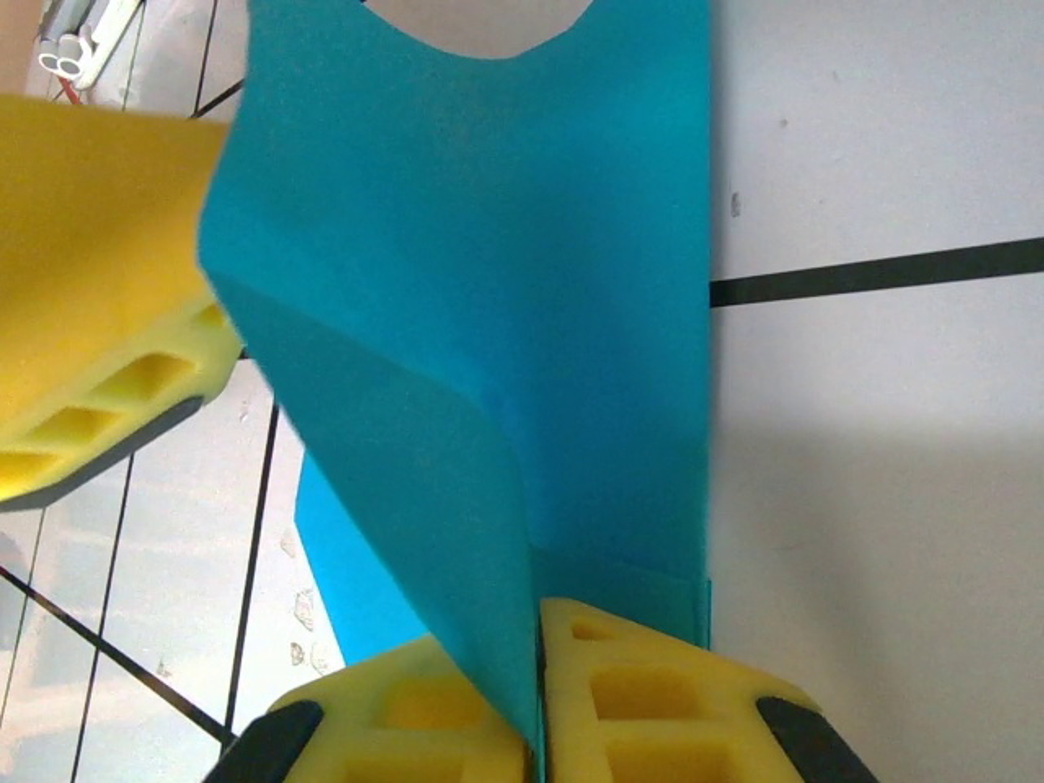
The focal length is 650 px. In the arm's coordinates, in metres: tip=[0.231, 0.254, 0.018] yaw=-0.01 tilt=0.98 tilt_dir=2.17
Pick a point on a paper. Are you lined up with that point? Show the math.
Paper: at (490, 245)
Spot straight below the gripper: (576, 632)
Offset right in the picture ≈ -0.004 m
Offset up in the picture ≈ 0.063 m
Picture right, in the arm's axes = (cos(yaw), sin(yaw)) = (cos(-0.01), sin(-0.01)) = (1.000, -0.010)
Picture up, in the arm's axes = (-sin(yaw), cos(yaw)) = (0.010, 1.000)
Move = offset right × picture right + offset up × picture up = -0.004 × (1.000, -0.010) + 0.063 × (0.010, 1.000) = (-0.003, 0.063) m
New position = tip + move = (0.231, 0.254) + (-0.003, 0.063) = (0.228, 0.317) m
Length of the move = √((-0.003)² + 0.063²) = 0.063 m
Lined up (within 0.02 m)? 0.063 ≥ 0.02, so no
